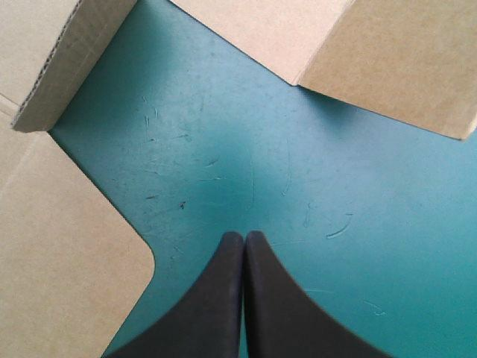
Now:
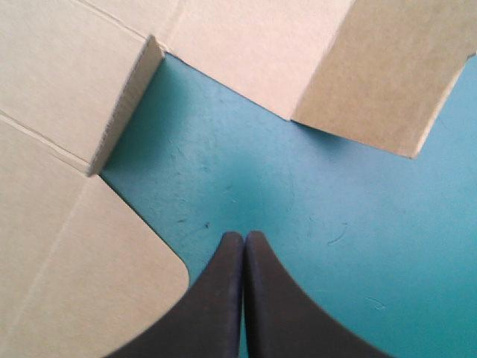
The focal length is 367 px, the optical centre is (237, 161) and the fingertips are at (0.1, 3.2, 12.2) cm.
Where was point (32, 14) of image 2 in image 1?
out of view
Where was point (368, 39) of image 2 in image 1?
out of view
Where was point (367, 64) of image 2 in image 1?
[404, 19]
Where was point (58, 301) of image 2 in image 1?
out of view
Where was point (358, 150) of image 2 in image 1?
[375, 128]
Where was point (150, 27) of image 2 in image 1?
out of view
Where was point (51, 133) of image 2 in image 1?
out of view
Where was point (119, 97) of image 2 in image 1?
[67, 20]
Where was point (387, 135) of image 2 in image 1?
[428, 109]
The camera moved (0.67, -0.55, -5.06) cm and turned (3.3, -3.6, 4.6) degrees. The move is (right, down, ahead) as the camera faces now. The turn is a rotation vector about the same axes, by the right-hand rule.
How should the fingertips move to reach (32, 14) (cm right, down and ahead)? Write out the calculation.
Match in image 1: out of view, so can't triangulate
Estimated depth ≈ 26.7 cm
Right of the camera = (x − centre x) × depth ÷ focal length = (32 − 237) × 26.7 ÷ 367 = -14.9 cm
Down from the camera = (y − centre y) × depth ÷ focal length = (14 − 161) × 26.7 ÷ 367 = -10.7 cm
Offset = (right, down, depth) − fingertips = (-14.9, -10.7, 26.7) − (0.1, 3.2, 12.2) = (-15.0, -13.9, 14.5) cm
Between the fingers? no
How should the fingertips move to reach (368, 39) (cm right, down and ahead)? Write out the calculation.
Match in image 1: out of view, so can't triangulate
Estimated depth ≈ 24.4 cm
Right of the camera ≈ 8.6 cm
Down from the camera ≈ -8.0 cm
Offset = (right, down, depth) − fingertips = (8.6, -8.0, 24.4) − (0.1, 3.2, 12.2) = (8.5, -11.2, 12.2) cm
Between the fingers? no
